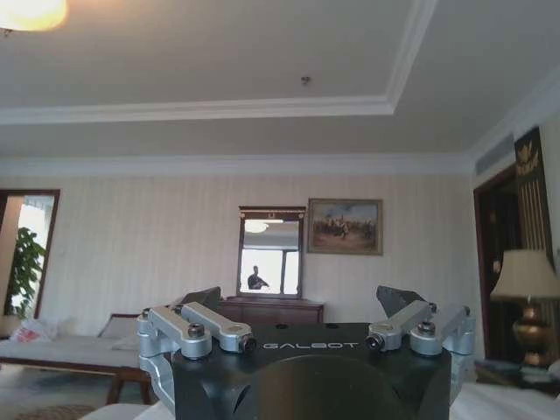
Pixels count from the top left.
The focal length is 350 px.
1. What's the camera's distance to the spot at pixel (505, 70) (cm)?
230.3
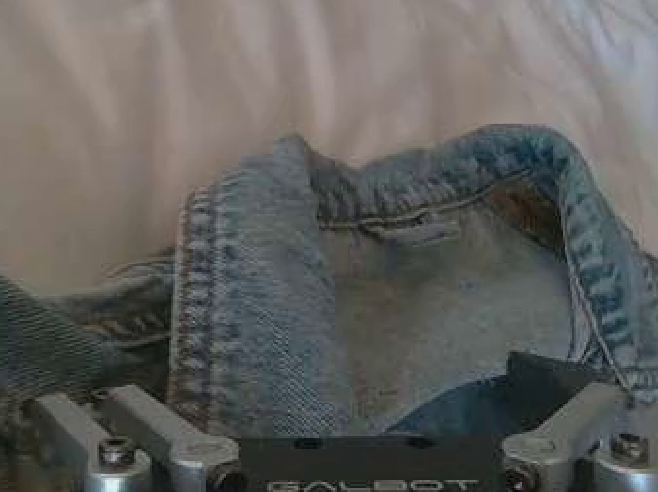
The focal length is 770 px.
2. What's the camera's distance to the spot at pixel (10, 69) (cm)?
22.1
